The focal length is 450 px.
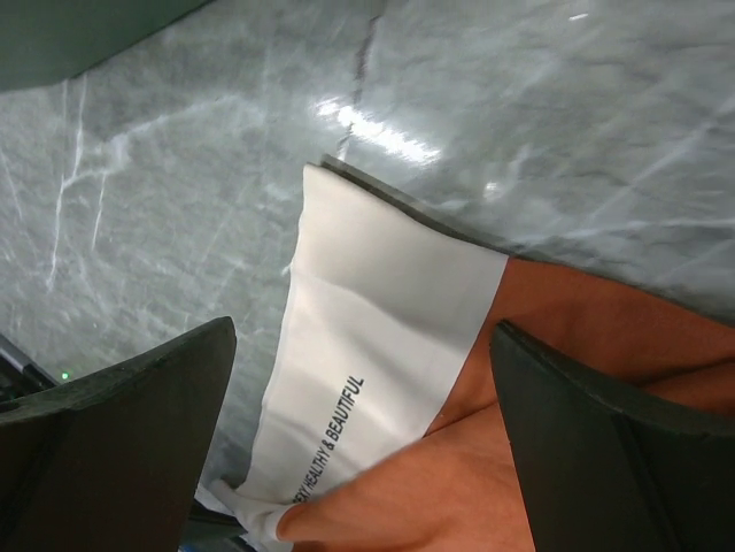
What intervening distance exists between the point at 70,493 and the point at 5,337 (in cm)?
44.0

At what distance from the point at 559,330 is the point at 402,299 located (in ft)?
0.177

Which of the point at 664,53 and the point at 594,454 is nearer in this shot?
the point at 594,454

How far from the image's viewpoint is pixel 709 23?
0.094 metres

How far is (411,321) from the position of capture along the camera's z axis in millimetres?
165

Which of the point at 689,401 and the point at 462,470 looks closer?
the point at 689,401

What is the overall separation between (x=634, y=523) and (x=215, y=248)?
18.3 cm

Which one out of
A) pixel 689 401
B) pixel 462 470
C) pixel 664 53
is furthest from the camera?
pixel 462 470

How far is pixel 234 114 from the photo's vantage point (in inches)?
6.53

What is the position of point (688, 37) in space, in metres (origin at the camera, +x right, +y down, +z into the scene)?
(0.068, -0.051, 0.097)

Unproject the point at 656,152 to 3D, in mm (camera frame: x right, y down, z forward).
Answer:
(68, -29, 108)

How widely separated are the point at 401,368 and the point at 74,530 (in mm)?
119

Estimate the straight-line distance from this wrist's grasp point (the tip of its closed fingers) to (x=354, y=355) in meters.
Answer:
0.041

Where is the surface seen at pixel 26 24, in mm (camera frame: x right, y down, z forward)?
(-98, -70, 126)

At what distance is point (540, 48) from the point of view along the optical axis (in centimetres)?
11.1

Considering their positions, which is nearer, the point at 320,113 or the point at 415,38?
the point at 415,38

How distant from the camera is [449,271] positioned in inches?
5.88

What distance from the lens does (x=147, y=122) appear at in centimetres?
19.0

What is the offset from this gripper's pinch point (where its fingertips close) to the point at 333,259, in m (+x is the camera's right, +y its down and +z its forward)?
(-0.011, -0.024, 0.022)

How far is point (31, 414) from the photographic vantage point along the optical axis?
0.231 ft

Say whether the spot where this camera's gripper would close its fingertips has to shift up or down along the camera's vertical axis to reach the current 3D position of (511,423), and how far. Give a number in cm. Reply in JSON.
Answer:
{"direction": "down", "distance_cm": 2.4}

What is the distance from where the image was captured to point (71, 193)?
0.244m

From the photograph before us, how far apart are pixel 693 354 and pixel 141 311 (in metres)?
0.262

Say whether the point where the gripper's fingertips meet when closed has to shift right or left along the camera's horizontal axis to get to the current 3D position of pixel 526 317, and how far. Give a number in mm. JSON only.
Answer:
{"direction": "right", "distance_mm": 52}

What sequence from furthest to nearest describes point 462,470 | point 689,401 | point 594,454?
point 462,470, point 689,401, point 594,454

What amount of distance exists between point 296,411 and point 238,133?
0.133 metres

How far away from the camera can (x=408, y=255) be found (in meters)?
0.155
